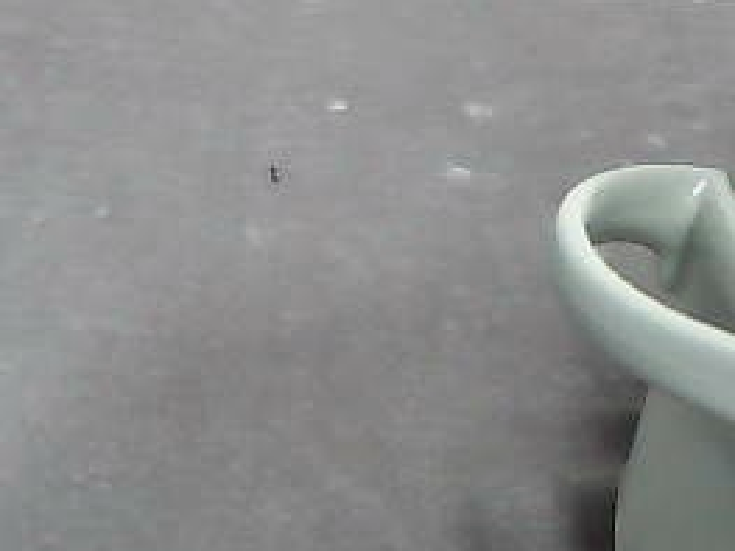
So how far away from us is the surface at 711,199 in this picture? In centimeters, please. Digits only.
22.8
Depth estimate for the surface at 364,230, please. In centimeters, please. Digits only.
47.4
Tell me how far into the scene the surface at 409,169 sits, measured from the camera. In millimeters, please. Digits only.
527
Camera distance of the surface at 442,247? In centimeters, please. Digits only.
46.7
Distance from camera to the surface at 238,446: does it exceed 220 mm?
yes
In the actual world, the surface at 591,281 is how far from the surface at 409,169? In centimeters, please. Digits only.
33.2
